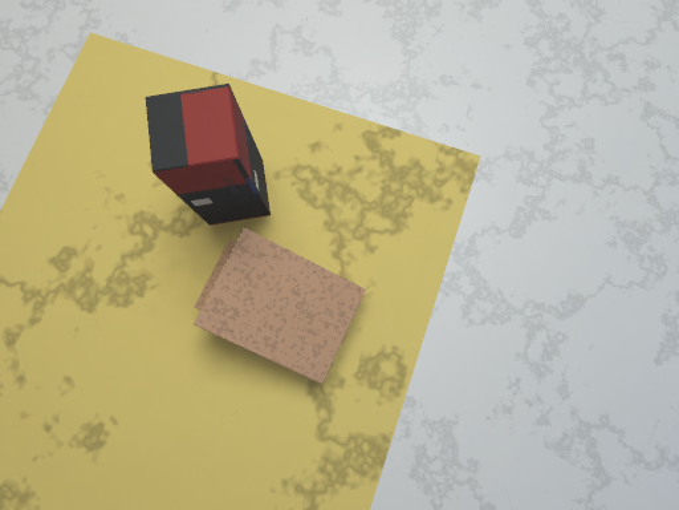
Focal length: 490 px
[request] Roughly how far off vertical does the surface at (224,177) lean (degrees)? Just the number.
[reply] 0
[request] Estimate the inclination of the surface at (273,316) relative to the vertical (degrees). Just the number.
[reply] 74
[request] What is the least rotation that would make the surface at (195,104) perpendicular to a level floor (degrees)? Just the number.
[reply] 90
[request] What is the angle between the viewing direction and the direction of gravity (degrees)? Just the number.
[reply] 11
